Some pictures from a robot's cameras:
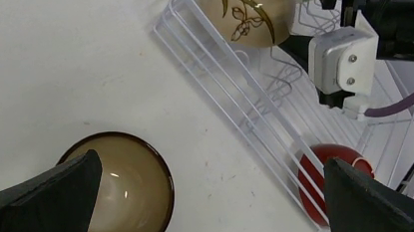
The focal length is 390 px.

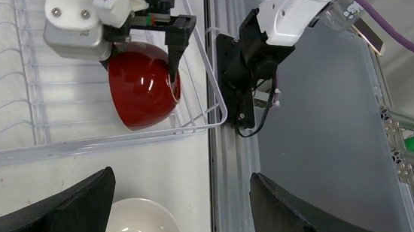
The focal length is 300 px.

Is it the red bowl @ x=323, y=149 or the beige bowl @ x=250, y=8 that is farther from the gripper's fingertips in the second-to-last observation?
The red bowl
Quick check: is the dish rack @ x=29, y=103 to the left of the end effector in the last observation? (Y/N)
Y
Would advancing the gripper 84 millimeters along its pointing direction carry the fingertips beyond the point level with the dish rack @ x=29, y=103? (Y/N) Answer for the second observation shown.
N
